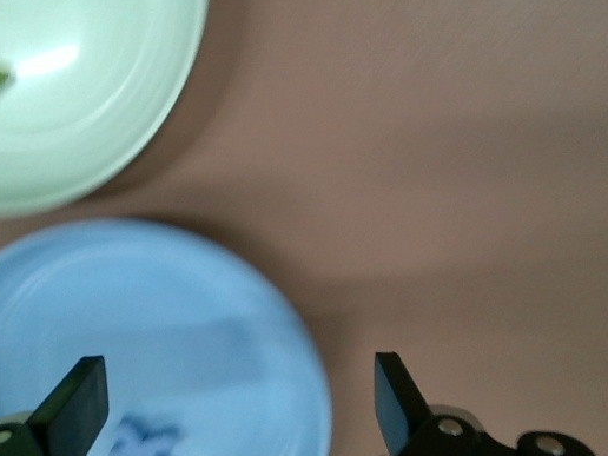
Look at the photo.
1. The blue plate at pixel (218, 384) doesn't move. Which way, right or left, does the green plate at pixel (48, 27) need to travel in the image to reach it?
right
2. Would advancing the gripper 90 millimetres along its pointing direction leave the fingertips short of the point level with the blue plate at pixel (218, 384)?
no
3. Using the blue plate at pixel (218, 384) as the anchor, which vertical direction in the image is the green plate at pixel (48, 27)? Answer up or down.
up
